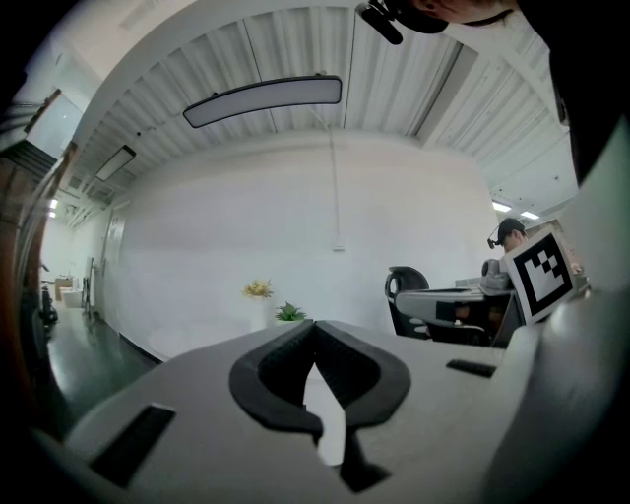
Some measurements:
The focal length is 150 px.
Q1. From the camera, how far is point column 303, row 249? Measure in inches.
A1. 42.5 in.

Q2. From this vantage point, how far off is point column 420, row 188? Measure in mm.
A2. 1184 mm.

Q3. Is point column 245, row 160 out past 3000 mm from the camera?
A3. Nope.

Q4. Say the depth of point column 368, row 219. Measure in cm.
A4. 112.2 cm.

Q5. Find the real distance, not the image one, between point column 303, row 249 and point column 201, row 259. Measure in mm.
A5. 886 mm.

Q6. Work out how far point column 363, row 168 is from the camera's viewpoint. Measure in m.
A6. 1.228 m.

